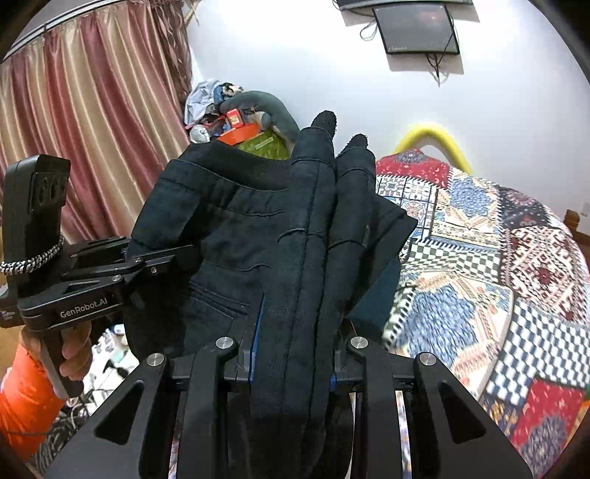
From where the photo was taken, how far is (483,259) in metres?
0.296

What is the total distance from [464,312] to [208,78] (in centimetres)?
214.0

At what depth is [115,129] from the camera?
1.033 metres

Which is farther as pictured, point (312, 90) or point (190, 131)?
point (190, 131)

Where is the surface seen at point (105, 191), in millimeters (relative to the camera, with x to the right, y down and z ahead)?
(-1140, -334, 1060)

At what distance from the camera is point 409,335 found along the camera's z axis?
9.07 inches

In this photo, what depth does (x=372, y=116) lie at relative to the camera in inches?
43.52

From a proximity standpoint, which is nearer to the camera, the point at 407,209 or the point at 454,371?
the point at 454,371

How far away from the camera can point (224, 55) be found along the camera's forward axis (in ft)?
4.091

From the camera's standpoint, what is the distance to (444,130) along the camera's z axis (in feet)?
2.947

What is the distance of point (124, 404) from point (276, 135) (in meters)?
1.621

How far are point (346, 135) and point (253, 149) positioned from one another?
0.588 metres

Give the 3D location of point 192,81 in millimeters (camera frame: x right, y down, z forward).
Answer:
(-804, -1381, 1437)

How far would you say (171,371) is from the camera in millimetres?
65

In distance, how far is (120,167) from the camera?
111.8 cm

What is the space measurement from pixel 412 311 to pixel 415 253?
0.189 meters

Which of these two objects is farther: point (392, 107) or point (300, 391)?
point (392, 107)
